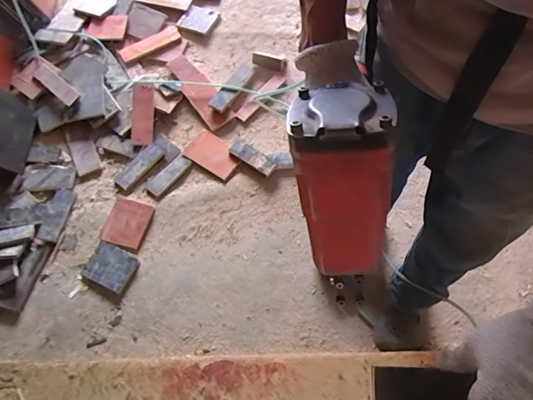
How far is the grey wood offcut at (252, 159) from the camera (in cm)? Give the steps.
Edge pixels: (232, 143), (273, 171)
Actual span: about 17.5 cm
Span in pixels = sqrt((273 - 232)^2 + (171 - 143)^2) = 50 px
Focal length: about 400 px
Distance = focal length * actual span / span in pixels = 400 * 17.5 / 50 = 140.0 cm
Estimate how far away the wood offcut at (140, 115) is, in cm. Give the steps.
Edge pixels: (143, 85), (142, 146)
Actual span: about 23.0 cm
Span in pixels = sqrt((143 - 142)^2 + (146 - 85)^2) = 61 px
Distance = focal length * actual span / span in pixels = 400 * 23.0 / 61 = 150.8 cm
